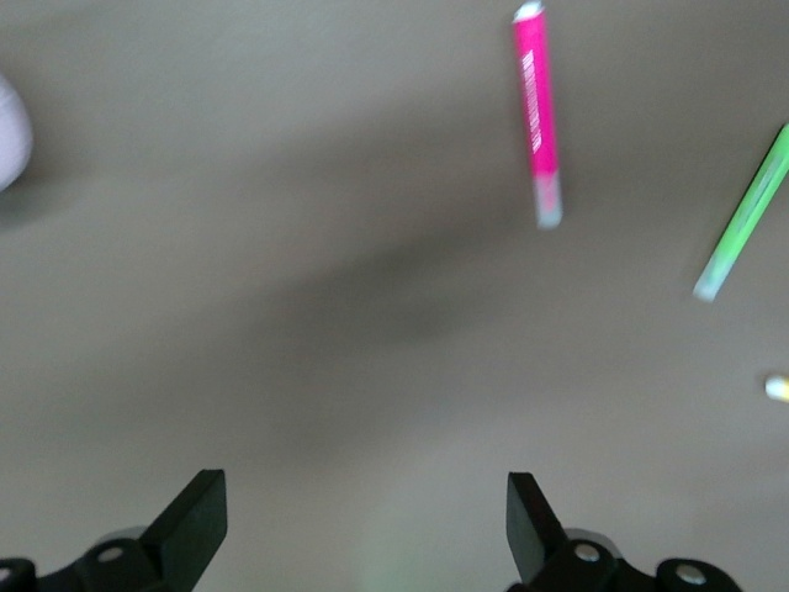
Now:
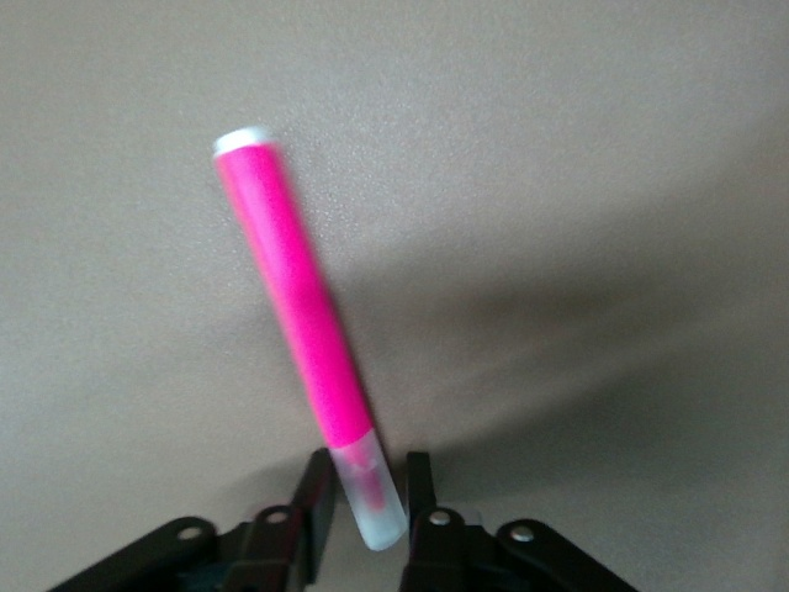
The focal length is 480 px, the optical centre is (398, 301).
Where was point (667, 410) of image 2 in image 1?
[677, 169]
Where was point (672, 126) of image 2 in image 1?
[725, 29]
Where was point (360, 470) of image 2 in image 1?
[547, 182]
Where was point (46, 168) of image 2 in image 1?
out of view
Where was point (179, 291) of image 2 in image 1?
[477, 79]
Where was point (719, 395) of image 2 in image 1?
[699, 164]
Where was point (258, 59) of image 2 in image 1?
out of view
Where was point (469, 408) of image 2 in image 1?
[597, 159]
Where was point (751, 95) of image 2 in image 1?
[762, 19]
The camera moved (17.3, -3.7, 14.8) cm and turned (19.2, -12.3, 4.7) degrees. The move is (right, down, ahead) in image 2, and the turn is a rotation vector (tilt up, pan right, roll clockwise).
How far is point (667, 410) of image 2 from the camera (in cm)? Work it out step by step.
Match in image 1: (677, 169)
Lens distortion: small
With the camera's turn undone = (677, 169) rotated by (-19.2, 12.3, -4.7) degrees = (812, 296)
Shift in x = 812 − 667 = 145 px
Pixels from centre = 812 − 398 = 414 px
Depth = (focal length × move right − pixels from centre × move ahead) / shift = (480 × 17.3 − 414 × 14.8) / 145 = (8304 − 6127.2) / 145 = 2176.8 / 145 = 15.0 cm
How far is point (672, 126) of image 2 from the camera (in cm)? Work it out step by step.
Match in image 1: (725, 29)
Lens distortion: small
With the camera's turn undone = (725, 29) rotated by (-19.2, 12.3, -4.7) degrees = (820, 156)
Shift in x = 820 − 672 = 148 px
Pixels from centre = 820 − 398 = 422 px
Depth = (focal length × move right − pixels from centre × move ahead) / shift = (480 × 17.3 − 422 × 14.8) / 148 = (8304 − 6245.6) / 148 = 2058.4 / 148 = 13.9 cm
